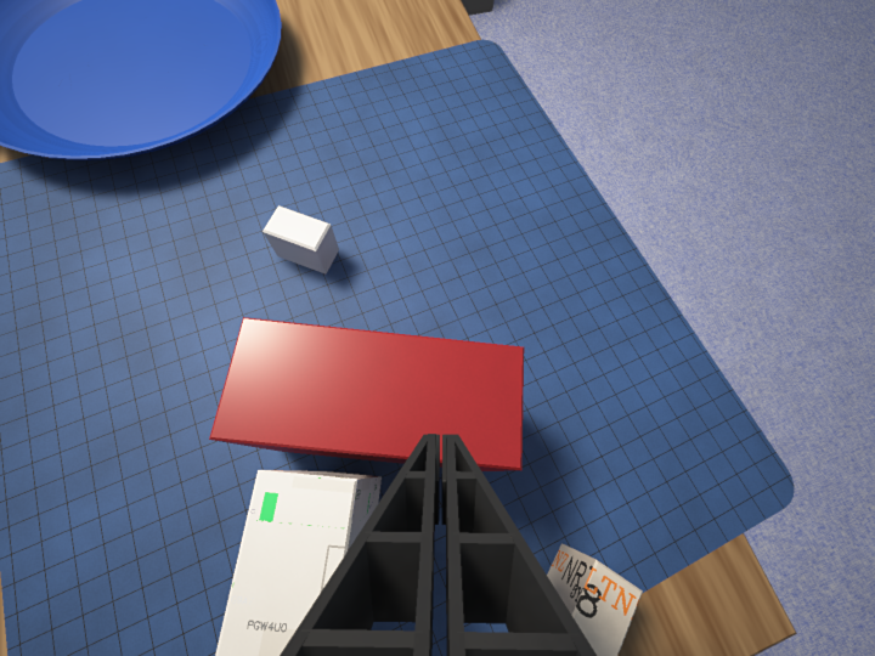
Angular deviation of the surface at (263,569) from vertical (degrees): 90
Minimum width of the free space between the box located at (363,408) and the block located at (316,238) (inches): 2.3
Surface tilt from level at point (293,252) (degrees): 90
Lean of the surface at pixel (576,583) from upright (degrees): 0
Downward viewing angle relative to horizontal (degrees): 70
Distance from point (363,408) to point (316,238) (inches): 4.5
